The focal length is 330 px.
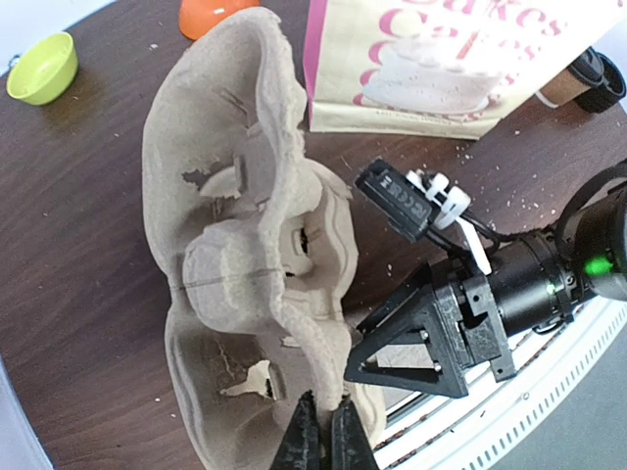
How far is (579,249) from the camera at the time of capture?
0.139 metres

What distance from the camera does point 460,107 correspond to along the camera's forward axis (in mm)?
273

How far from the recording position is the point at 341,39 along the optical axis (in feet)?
0.653

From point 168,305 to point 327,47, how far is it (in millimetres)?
269

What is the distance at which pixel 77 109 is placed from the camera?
0.324 m

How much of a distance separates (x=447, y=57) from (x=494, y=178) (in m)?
0.201

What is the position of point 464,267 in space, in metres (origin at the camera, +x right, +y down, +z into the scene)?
(0.081, 0.014, 0.177)

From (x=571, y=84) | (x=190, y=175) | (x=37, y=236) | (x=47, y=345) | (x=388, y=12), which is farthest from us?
(x=571, y=84)

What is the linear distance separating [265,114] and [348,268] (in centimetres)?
13.5

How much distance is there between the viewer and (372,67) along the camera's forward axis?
0.227 meters

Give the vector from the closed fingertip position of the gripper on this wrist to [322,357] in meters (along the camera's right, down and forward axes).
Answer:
(-0.001, -0.022, -0.008)

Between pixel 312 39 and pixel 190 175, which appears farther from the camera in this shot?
pixel 312 39

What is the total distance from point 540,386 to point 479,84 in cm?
34.2

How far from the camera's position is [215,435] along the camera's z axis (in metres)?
0.127

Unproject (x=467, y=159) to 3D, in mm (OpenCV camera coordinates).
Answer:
(173, -102, 359)

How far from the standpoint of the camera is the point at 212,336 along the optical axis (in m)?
0.143

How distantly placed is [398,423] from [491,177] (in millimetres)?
298

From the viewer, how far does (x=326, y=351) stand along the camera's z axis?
0.086 metres

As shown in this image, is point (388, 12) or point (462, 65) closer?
point (388, 12)

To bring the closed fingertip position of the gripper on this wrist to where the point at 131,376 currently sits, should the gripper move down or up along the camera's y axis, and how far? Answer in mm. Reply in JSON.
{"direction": "down", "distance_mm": 82}

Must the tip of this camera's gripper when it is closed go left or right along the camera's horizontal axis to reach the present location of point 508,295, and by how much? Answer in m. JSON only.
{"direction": "right", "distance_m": 0.103}

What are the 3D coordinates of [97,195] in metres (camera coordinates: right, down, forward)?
(-0.252, -0.055, 0.308)

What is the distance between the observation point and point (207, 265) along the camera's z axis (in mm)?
103

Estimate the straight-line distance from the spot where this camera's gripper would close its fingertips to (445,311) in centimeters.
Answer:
8.7

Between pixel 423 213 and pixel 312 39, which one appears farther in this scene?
pixel 312 39

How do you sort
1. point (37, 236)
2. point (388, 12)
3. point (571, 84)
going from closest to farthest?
point (388, 12) → point (37, 236) → point (571, 84)

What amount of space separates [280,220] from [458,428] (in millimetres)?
331
